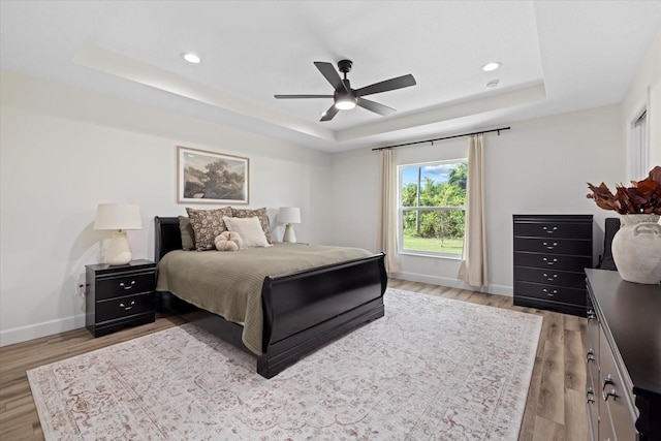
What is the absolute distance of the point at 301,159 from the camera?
223 inches

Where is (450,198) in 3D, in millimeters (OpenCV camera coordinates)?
(1981, -357, 4977)

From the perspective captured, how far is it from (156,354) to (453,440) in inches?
91.0

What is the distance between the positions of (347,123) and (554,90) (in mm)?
2761

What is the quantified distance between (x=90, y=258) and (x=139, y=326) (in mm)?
924

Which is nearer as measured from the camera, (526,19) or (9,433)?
(9,433)

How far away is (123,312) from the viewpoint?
3062 millimetres

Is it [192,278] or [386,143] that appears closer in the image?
[192,278]

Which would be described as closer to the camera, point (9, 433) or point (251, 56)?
point (9, 433)

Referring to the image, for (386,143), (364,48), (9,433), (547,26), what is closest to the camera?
(9,433)

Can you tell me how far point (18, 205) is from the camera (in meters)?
2.80

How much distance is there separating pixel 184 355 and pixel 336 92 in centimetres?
268

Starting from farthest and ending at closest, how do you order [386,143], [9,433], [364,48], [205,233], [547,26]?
1. [386,143]
2. [205,233]
3. [364,48]
4. [547,26]
5. [9,433]

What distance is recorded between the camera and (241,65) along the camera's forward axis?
3.04 m

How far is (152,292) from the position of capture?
3260 millimetres

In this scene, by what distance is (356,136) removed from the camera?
518cm

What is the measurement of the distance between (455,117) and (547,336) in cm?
280

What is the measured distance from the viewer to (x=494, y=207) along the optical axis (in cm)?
439

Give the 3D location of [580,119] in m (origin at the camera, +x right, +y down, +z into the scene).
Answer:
(3.09, -1.25, 3.73)

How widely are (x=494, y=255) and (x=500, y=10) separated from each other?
3.21 m

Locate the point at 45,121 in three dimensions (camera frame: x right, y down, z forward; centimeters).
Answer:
(-278, -97, 295)

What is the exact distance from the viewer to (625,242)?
148 centimetres

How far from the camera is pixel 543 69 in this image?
2727 millimetres
